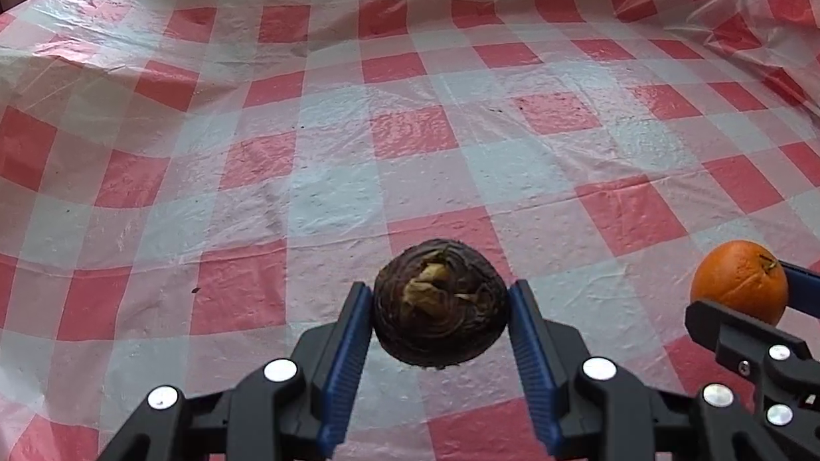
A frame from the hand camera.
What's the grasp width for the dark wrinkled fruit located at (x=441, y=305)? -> ~3.9cm.
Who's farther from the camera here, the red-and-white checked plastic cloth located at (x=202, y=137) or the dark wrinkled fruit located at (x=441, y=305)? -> The red-and-white checked plastic cloth.
